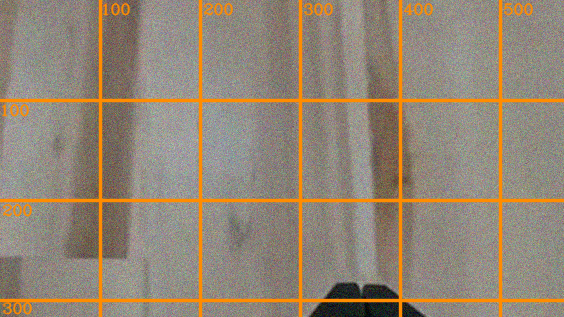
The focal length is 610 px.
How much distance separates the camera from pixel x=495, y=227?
23.0 centimeters.
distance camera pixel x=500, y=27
26.2 centimeters.
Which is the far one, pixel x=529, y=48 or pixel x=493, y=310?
Pixel x=529, y=48.
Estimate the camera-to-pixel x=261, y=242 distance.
21.6 centimeters.
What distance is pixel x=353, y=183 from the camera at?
22.8 centimeters.
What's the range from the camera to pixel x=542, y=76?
25.7 centimeters.
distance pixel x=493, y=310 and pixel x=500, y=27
12.1 centimeters.
